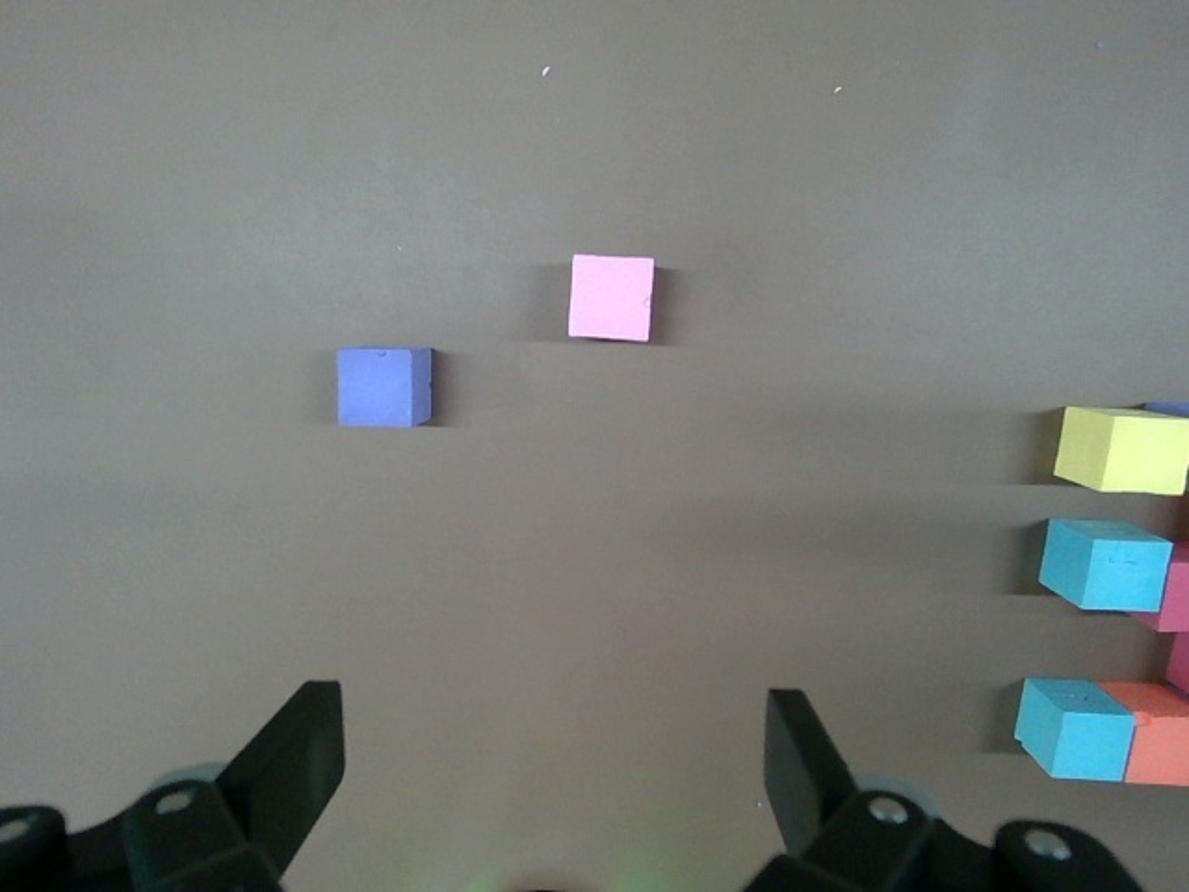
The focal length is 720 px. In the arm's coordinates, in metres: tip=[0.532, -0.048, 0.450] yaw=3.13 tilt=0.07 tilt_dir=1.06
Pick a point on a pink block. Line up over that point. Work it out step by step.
Pink block: pixel (608, 287)
Where the gripper would land: (606, 445)
Error right in the image ≈ 0.006 m
Error up in the image ≈ 0.127 m
Image right, in the arm's axes = (cos(yaw), sin(yaw)) = (cos(3.13), sin(3.13)) = (-1.000, 0.012)
Image up, in the arm's axes = (-sin(yaw), cos(yaw)) = (-0.012, -1.000)
Move = error right · image right + error up · image up = 0.006 · (-1.000, 0.012) + 0.127 · (-0.012, -1.000) = (-0.008, -0.127) m
New position = tip + move = (0.532, -0.048) + (-0.008, -0.127) = (0.524, -0.175) m
Length of the move = √((-0.008)² + (-0.127)²) = 0.127 m
Lined up to begin with (within 0.02 m)? 0.127 ≥ 0.02, so no
